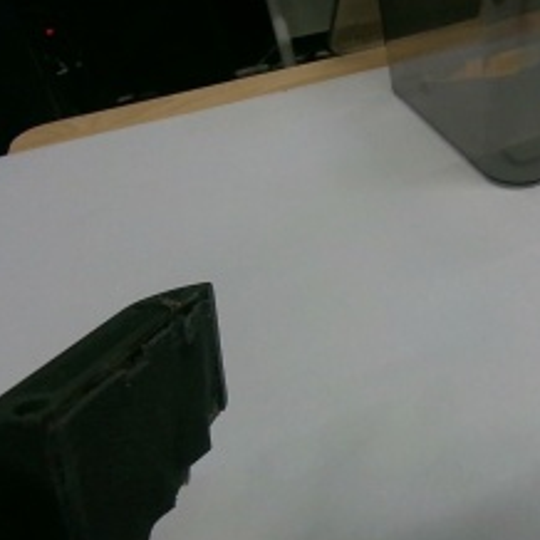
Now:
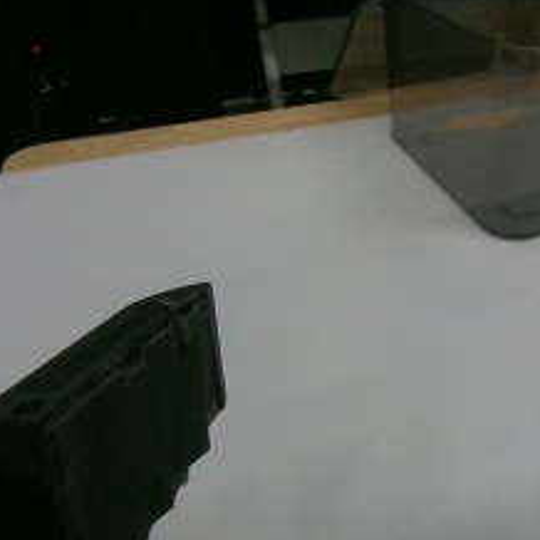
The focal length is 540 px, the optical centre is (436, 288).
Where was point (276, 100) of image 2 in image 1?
[288, 64]
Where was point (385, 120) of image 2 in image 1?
[384, 72]
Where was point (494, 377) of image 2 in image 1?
[498, 333]
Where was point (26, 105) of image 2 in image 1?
[43, 88]
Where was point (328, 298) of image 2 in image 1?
[327, 260]
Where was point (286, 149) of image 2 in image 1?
[284, 111]
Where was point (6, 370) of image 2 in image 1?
[13, 349]
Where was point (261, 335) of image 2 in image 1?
[260, 302]
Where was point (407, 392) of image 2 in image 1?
[408, 353]
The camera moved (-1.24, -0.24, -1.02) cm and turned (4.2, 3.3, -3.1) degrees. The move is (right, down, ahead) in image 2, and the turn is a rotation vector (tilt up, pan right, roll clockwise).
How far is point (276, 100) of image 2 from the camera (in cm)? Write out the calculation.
In image 1: (288, 64)
Lens distortion: small
With the camera's turn undone = (288, 64) rotated by (-4.2, -3.3, 3.1) degrees = (270, 97)
Parallax in x = 270 − 276 = -6 px, too small to triangulate
Estimated depth ≈ 163.5 cm
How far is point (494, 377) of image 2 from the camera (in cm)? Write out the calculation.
In image 1: (498, 333)
Lens distortion: small
With the camera's turn undone = (498, 333) rotated by (-4.2, -3.3, 3.1) degrees = (463, 375)
Parallax in x = 463 − 494 = -31 px
Pixels from centre = 463 − 436 = 27 px
Depth = (focal length × move right − pixels from centre × move ahead) / parallax = (540 × (-1.24) − 27 × (-1.02)) / (-31) = (-669.6 − (-27.54)) / (-31) = -642.06 / (-31) = 20.7 cm
